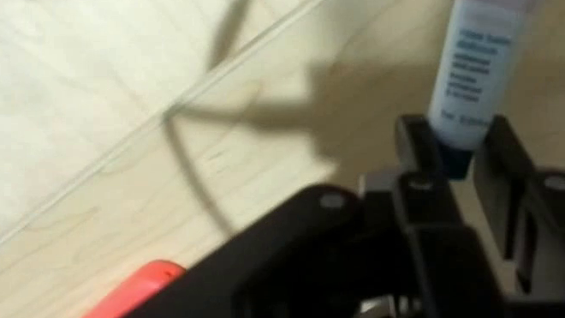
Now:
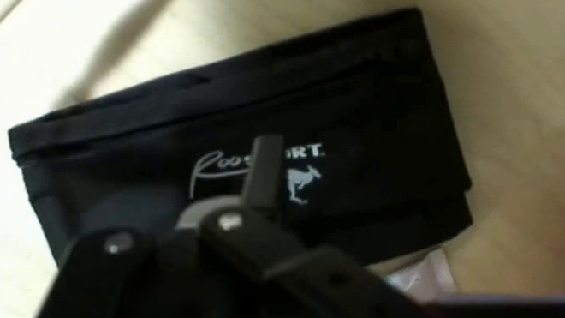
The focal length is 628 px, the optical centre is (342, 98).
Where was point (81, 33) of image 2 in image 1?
out of view
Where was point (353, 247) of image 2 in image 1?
out of view
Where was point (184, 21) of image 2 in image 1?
out of view
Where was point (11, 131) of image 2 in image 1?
out of view
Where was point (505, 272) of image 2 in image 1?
[187, 15]
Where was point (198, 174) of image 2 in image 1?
out of view
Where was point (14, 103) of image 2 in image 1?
out of view
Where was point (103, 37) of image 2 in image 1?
out of view
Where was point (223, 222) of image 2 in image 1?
on the gripper
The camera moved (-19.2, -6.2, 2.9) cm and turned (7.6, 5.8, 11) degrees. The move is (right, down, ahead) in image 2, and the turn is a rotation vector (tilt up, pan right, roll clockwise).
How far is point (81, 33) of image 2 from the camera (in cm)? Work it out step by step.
In image 1: out of view, so can't triangulate
Depth ~ 24.9 cm
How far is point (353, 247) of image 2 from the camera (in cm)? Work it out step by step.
In image 1: out of view, so can't triangulate
Depth ~ 27.1 cm
